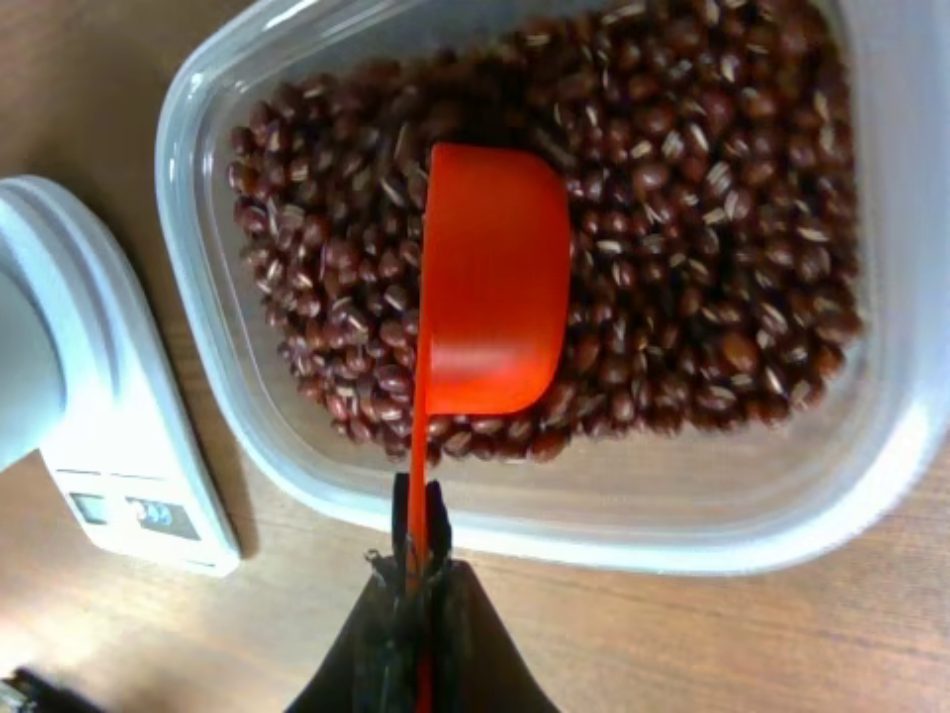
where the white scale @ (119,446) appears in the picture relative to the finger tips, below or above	above
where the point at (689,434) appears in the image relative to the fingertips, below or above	above
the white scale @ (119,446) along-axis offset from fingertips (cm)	21.5
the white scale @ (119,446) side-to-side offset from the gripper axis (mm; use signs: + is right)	-168
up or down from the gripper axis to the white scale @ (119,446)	down
